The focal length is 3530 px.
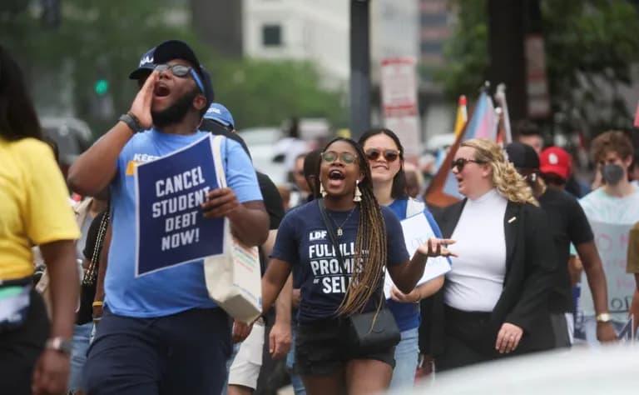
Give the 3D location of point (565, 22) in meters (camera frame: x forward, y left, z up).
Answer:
(51.91, -3.61, 2.57)

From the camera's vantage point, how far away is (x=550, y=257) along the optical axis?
1825 cm

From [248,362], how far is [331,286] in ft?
9.55

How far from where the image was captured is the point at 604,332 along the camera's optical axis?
20.2 metres

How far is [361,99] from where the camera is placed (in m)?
26.1

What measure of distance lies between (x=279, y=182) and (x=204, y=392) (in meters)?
39.3

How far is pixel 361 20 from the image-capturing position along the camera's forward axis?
2617cm

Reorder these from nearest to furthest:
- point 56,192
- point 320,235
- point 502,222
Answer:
point 56,192 < point 320,235 < point 502,222

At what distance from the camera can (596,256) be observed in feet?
65.7

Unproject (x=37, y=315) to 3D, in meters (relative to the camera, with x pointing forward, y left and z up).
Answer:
(10.95, 0.87, -0.36)

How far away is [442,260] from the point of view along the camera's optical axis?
1737cm

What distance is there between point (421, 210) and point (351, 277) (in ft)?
8.02

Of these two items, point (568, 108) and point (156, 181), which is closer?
point (156, 181)

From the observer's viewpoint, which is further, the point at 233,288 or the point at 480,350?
the point at 480,350

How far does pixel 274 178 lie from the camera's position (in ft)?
172

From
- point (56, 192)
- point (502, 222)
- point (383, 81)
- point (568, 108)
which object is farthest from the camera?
point (568, 108)

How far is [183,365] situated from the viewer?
12531 millimetres

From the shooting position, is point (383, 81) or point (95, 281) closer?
point (95, 281)

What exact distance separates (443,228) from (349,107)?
8.24 m

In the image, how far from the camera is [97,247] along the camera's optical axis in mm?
16297

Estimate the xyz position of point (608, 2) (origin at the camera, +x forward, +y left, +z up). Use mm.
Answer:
(52125, -4264, 2865)

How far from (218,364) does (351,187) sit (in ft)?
10.0

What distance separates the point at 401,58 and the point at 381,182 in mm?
14946
